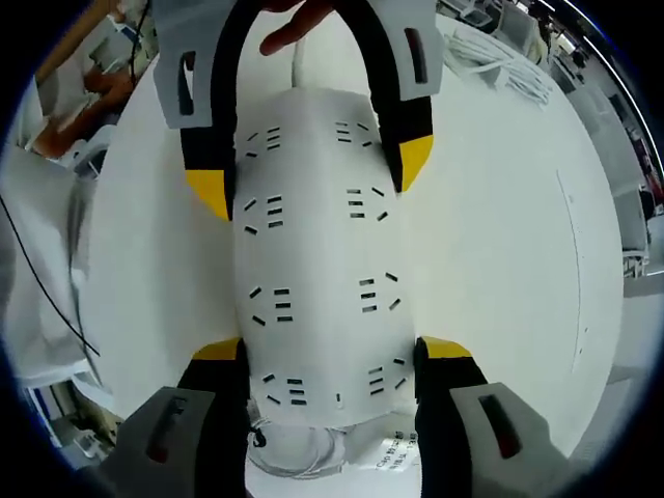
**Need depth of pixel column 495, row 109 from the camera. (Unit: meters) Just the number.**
0.166

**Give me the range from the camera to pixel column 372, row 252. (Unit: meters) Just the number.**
0.107

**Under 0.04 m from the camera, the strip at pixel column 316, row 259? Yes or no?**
No

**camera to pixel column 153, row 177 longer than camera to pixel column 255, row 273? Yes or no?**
Yes

